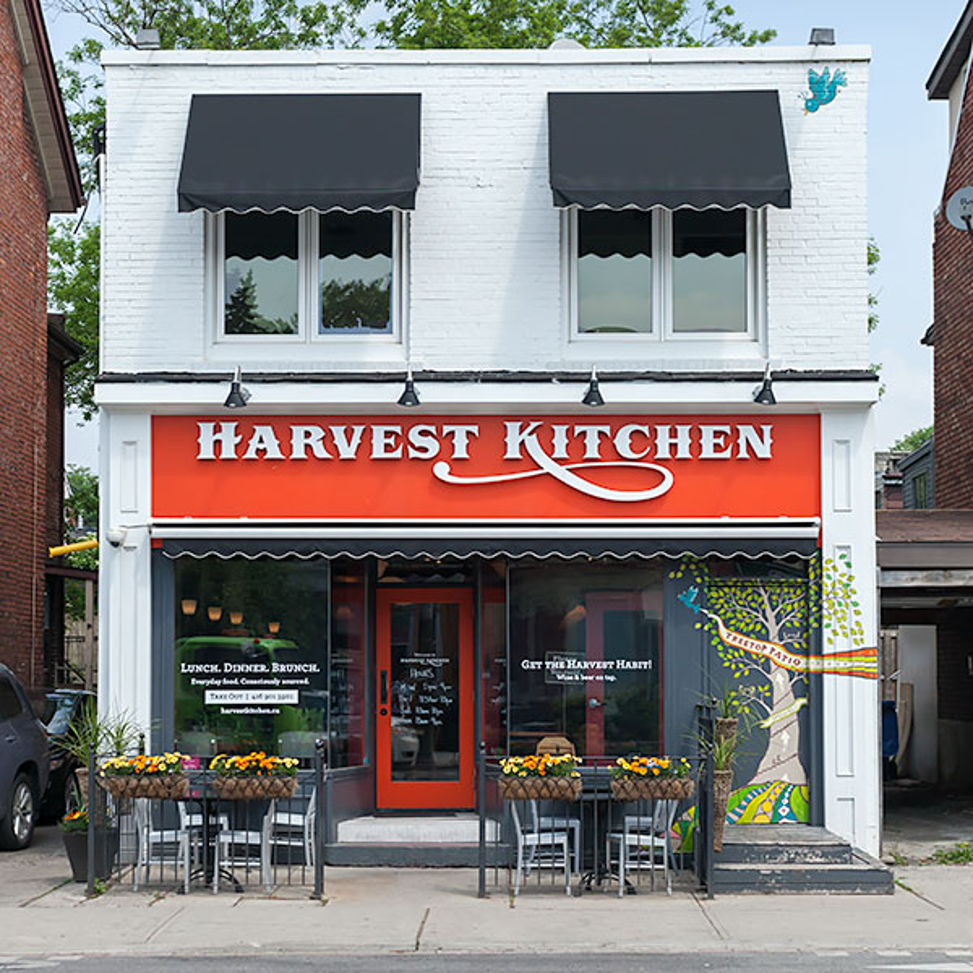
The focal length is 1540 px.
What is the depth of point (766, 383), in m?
13.789
